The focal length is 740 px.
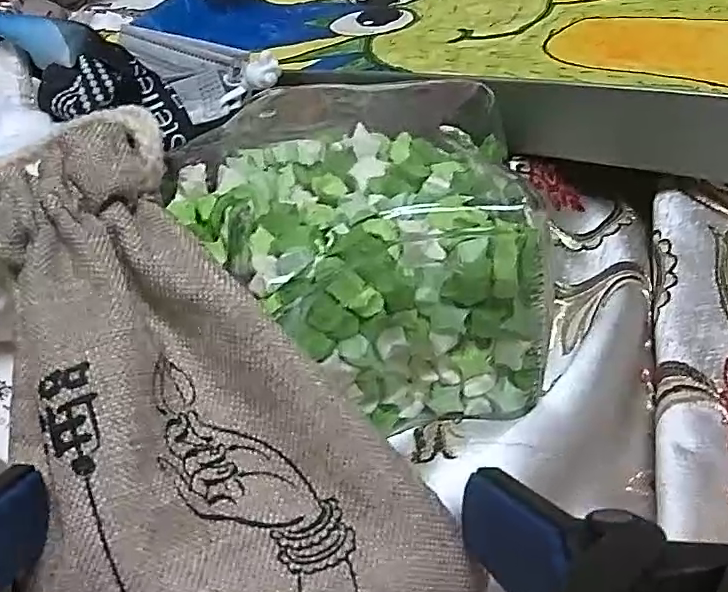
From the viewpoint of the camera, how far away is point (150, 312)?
0.148 meters

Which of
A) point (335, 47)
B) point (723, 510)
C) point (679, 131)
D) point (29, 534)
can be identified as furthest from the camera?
point (335, 47)

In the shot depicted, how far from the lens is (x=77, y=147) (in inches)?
6.12

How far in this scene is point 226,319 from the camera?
149mm

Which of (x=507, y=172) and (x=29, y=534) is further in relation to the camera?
(x=507, y=172)

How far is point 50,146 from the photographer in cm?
15.8

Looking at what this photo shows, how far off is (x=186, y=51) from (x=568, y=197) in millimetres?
182

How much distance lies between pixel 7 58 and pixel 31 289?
162mm

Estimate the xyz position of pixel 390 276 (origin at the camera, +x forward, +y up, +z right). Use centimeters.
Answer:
(20.6, 0.5, 0.7)

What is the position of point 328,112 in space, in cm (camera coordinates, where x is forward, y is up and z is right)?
(27.4, 6.9, -1.2)

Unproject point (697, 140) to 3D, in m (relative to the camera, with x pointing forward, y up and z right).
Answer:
(0.245, 0.055, 0.122)

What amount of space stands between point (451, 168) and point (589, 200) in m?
0.071

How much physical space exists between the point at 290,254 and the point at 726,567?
15.4 cm

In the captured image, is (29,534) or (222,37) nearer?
(29,534)

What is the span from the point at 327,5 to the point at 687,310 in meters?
0.344

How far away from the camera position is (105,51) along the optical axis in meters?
0.250

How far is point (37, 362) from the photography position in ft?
0.454

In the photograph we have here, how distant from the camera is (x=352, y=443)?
0.150 metres

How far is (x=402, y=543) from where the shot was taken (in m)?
0.147

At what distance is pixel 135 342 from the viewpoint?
0.141 m

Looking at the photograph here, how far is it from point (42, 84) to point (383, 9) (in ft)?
0.838

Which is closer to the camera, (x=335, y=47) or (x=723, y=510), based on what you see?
(x=723, y=510)

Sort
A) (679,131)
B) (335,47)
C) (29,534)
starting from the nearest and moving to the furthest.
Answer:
(29,534) < (679,131) < (335,47)
